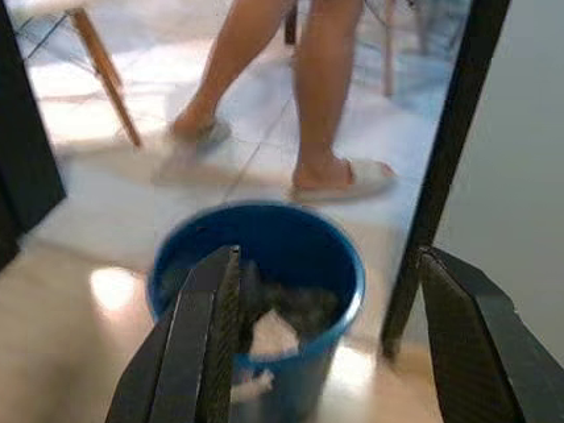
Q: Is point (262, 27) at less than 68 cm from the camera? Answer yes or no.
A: No.
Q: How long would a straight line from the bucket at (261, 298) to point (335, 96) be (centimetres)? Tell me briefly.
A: Around 47.0 cm.
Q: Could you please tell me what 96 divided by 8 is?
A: 96 divided by 8 is 12.
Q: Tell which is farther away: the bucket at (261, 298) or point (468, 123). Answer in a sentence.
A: The bucket at (261, 298) is deeper.
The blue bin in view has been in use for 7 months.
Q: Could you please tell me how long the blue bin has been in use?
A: The blue bin has been in use for 7 months.
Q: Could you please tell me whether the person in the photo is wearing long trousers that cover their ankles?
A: No, the person's lower legs and ankles are bare.
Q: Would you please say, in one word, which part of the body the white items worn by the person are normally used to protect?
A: Feet
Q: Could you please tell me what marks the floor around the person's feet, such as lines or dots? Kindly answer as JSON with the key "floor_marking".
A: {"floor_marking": "lines"}
